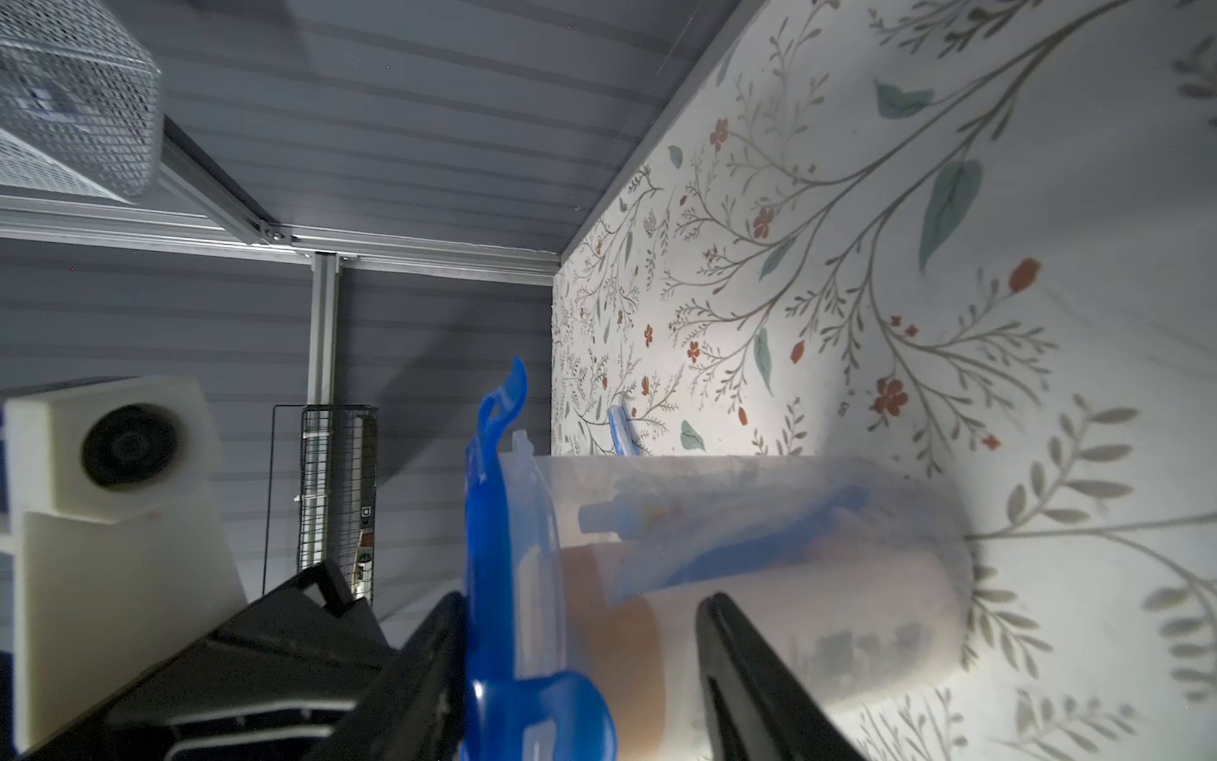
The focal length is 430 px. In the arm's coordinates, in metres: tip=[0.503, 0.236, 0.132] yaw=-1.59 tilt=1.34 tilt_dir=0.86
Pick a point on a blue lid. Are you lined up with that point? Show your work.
Blue lid: at (509, 704)
Going straight down, the gripper lands at: (789, 599)
Error right in the image ≈ 0.016 m (as if seen from straight overhead; perspective puts the point's pixel left of the landing spot)
Error up in the image ≈ -0.007 m
Image right, in the arm's axes = (cos(yaw), sin(yaw)) = (cos(-1.59), sin(-1.59)) = (-0.019, -1.000)
Image up, in the arm's axes = (-sin(yaw), cos(yaw)) = (1.000, -0.019)
Move = error right * image right + error up * image up = 0.016 * (-0.019, -1.000) + (-0.007) * (1.000, -0.019) = (-0.007, -0.016) m
Target = tip + move = (0.503, 0.236) + (-0.007, -0.016) = (0.496, 0.220) m
Distance to move = sqrt((-0.007)^2 + (-0.016)^2) = 0.017 m
Lined up (within 0.02 m)? 0.017 < 0.02, so yes
